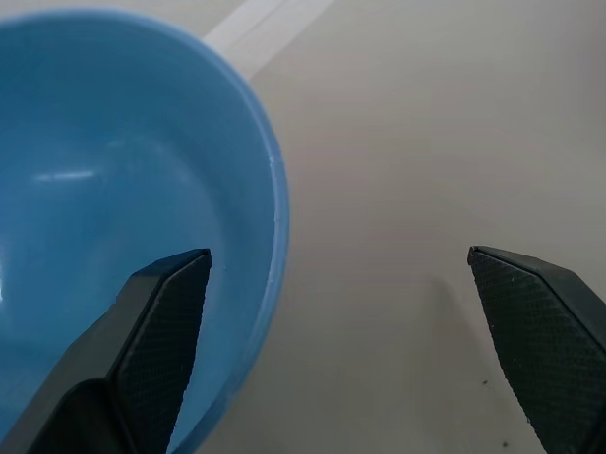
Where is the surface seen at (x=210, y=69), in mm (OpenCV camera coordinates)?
(-25, -43, 106)

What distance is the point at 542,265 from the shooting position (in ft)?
0.258

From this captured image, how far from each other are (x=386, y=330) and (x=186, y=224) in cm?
7.7

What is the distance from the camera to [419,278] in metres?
0.125

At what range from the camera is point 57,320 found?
0.127 m

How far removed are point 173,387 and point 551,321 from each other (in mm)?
72

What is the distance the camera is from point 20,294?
0.425 feet

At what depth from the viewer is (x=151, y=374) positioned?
0.216 feet

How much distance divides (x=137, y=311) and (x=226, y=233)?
0.202ft

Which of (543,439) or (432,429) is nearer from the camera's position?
(543,439)

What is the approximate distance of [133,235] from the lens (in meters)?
0.140

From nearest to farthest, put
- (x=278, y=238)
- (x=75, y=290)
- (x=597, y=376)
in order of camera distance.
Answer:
(x=597, y=376)
(x=278, y=238)
(x=75, y=290)

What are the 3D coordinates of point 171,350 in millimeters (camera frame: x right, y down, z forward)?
(-25, 24, 74)

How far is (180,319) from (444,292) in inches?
3.18

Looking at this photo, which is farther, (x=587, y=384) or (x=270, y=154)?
(x=270, y=154)

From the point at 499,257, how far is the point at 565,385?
3.2cm

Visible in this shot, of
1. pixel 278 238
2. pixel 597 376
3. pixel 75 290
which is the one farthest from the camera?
pixel 75 290

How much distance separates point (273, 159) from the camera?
0.095m

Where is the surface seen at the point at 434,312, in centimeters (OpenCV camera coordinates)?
(4.0, 2.6, 11.8)

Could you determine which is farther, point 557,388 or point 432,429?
point 432,429

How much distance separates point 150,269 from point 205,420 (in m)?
0.037

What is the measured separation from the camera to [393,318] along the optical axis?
4.73 inches

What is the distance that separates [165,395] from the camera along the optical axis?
7.0 centimetres
